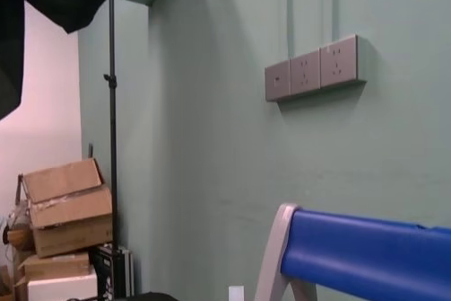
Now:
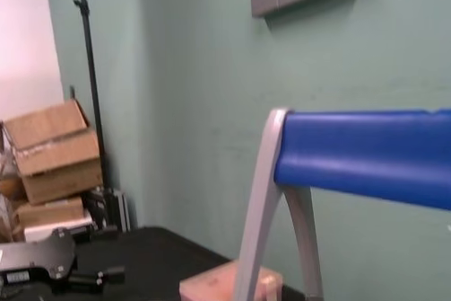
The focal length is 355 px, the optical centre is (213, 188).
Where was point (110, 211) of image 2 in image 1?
[116, 270]
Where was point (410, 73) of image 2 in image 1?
[412, 164]
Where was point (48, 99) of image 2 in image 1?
[68, 155]
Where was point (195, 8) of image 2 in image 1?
[214, 87]
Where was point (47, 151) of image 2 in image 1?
[61, 205]
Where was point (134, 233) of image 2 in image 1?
[139, 298]
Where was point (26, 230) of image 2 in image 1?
[30, 283]
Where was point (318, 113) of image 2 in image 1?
[324, 214]
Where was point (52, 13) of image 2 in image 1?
[81, 77]
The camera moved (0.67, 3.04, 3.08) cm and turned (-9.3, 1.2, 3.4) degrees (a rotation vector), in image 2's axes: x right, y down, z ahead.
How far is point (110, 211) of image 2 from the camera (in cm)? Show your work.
Match in image 1: (116, 270)
Lens distortion: small
With the camera's turn undone = (116, 270) rotated by (9.3, -1.2, -3.4) degrees = (114, 217)
Shift in y = 217 − 211 = 6 px, too small to triangulate
Depth ≈ 132.0 cm
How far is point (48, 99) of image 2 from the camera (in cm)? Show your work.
Match in image 1: (68, 155)
Lens distortion: small
With the camera's turn undone = (68, 155) rotated by (9.3, -1.2, -3.4) degrees = (52, 104)
Shift in y = 104 − 99 = 5 px, too small to triangulate
Depth ≈ 239.6 cm
